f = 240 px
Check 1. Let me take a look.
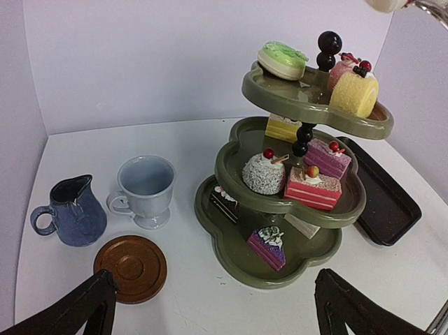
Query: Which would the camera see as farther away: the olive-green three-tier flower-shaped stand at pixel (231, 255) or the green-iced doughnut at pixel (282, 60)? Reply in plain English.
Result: The olive-green three-tier flower-shaped stand is farther.
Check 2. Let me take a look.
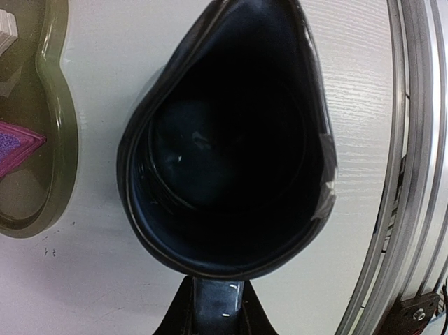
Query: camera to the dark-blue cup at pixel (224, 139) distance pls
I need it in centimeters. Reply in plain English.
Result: 12.6 centimetres or so.
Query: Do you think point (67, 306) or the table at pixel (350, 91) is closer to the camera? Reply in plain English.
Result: The nearer one is the table at pixel (350, 91).
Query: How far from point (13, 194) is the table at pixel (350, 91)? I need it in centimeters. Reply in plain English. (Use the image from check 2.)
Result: About 27.5 centimetres.
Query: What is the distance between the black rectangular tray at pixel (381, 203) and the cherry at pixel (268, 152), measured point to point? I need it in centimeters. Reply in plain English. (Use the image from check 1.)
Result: Close to 41.8 centimetres.
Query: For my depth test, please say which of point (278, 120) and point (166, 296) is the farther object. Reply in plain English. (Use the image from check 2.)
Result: Point (166, 296) is more distant.
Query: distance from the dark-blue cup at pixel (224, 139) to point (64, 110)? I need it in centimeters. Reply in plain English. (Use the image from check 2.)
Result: roughly 10.6 centimetres
